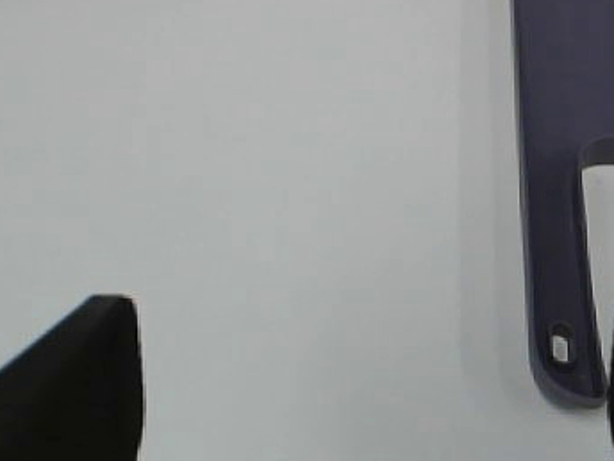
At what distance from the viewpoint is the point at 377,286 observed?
41.0cm

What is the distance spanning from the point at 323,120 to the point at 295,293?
10.4 centimetres

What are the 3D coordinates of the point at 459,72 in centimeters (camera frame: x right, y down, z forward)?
(8.4, -8.7, 47.7)

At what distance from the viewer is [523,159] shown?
1.404ft

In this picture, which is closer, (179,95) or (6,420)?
(6,420)

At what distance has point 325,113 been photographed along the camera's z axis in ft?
1.55

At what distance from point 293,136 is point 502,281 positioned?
135 millimetres

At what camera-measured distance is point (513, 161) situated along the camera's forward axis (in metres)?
0.44

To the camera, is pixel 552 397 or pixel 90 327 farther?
pixel 552 397

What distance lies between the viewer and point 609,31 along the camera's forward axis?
46.8 cm

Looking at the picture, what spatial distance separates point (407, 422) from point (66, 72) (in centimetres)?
28.1

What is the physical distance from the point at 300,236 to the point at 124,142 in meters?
0.12

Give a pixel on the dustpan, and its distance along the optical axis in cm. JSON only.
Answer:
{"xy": [589, 74], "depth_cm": 45.3}

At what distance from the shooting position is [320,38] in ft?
1.65

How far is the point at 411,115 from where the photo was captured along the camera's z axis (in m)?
0.46

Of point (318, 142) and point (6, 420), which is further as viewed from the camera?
point (318, 142)

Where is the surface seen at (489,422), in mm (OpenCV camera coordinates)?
(75, 78, 370)

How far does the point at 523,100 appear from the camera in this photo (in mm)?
449
